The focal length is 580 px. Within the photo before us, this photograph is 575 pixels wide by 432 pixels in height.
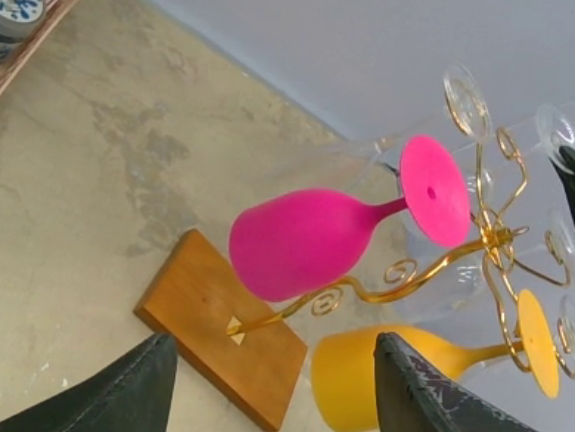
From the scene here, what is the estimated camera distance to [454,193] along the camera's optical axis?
0.379 m

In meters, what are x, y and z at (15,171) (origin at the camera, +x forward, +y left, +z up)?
(0.514, 0.240, 0.038)

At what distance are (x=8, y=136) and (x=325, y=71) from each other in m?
0.505

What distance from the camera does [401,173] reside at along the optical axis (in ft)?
1.116

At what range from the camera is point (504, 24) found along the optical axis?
820 mm

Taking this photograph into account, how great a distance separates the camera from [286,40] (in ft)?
2.742

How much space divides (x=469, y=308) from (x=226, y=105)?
0.524 metres

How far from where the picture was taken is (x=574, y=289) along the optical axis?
2.798 ft

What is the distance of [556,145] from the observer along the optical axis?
484 millimetres

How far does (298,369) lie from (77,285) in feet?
0.926

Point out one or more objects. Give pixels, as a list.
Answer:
- rack (476,245)

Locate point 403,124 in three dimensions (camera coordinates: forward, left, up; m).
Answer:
(1.018, -0.205, 0.160)

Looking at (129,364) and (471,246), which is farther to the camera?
(471,246)

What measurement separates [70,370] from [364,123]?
2.230 ft

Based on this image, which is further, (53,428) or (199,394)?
(199,394)

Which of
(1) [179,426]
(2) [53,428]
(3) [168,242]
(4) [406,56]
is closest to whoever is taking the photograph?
(2) [53,428]

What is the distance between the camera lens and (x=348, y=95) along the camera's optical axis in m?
0.944

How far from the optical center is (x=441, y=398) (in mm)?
96
